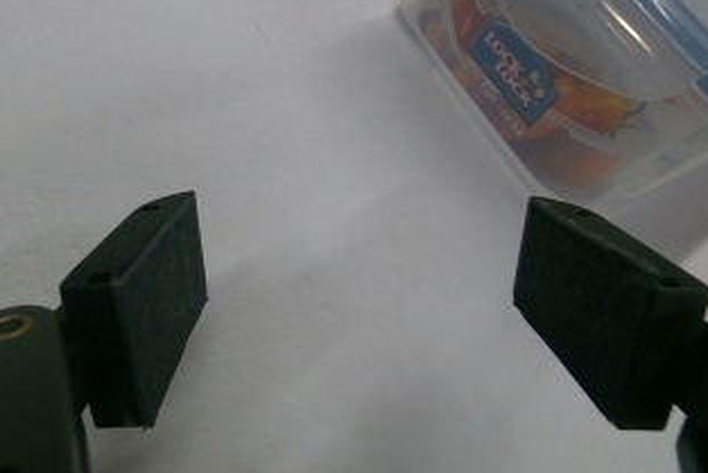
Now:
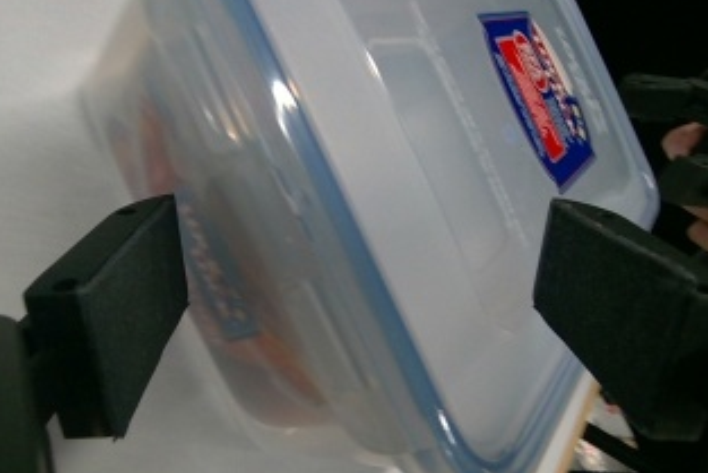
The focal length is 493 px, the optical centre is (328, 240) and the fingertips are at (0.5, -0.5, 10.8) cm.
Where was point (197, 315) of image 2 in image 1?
[501, 121]
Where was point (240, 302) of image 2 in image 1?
[540, 80]
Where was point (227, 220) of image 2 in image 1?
[529, 15]
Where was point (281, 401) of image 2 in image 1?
[579, 154]
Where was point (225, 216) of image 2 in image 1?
[528, 12]
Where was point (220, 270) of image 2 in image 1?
[520, 65]
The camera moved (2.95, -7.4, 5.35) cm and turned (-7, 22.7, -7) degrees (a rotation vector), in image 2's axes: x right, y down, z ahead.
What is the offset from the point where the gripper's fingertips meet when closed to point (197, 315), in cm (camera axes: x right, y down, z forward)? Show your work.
Same point in image 1: (501, 121)
Lens distortion: small
With the camera's turn undone = (501, 121) rotated by (7, -22.7, 7) degrees = (318, 74)
Shift in y = 74 - 315 = -241 px
Pixels from centre = 74 - 240 = -166 px
Depth = (focal length * move down - pixels from centre * move ahead) / shift = (493 * (-7.4) - (-166) * 5.35) / (-241) = (-3648.2 - (-888.1)) / (-241) = -2760.1 / (-241) = 11.5 cm
Right of the camera = (x - centre x) * depth / focal length = (197 - 328) * 11.5 / 493 = -3.1 cm
Down from the camera = (y - centre y) * depth / focal length = (315 - 240) * 11.5 / 493 = 1.7 cm
From the fingertips = (right, down, depth) - fingertips = (-3.1, 1.7, 11.5) - (0.5, -0.5, 10.8) = (-3.6, 2.2, 0.7) cm
Between the fingers? no
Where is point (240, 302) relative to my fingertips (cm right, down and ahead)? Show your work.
Same point in image 1: (540, 80)
Lens distortion: small
With the camera's turn undone = (540, 80) rotated by (7, -22.7, 7) degrees = (358, 43)
Shift in y = 43 - 302 = -259 px
Pixels from centre = 43 - 240 = -197 px
Depth = (focal length * move down - pixels from centre * move ahead) / shift = (493 * (-7.4) - (-197) * 5.35) / (-259) = (-3648.2 - (-1053.95)) / (-259) = -2594.25 / (-259) = 10.0 cm
Right of the camera = (x - centre x) * depth / focal length = (240 - 328) * 10.0 / 493 = -1.8 cm
Down from the camera = (y - centre y) * depth / focal length = (302 - 240) * 10.0 / 493 = 1.3 cm
From the fingertips = (right, down, depth) - fingertips = (-1.8, 1.3, 10.0) - (0.5, -0.5, 10.8) = (-2.3, 1.8, -0.8) cm
Between the fingers? maybe
